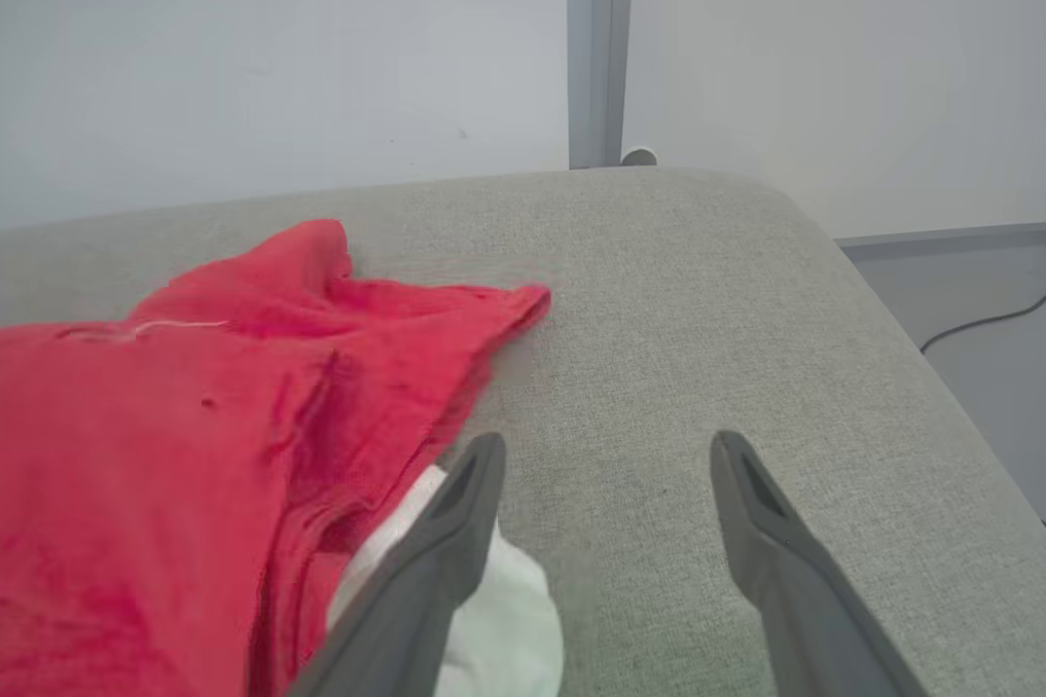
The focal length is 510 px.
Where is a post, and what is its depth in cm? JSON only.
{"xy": [596, 73], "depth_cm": 45.4}
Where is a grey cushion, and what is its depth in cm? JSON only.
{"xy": [720, 300], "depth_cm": 26.0}
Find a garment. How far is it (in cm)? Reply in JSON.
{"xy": [145, 423], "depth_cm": 15.9}
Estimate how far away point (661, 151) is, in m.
0.539
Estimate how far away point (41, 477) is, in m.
0.150
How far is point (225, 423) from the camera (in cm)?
16.2
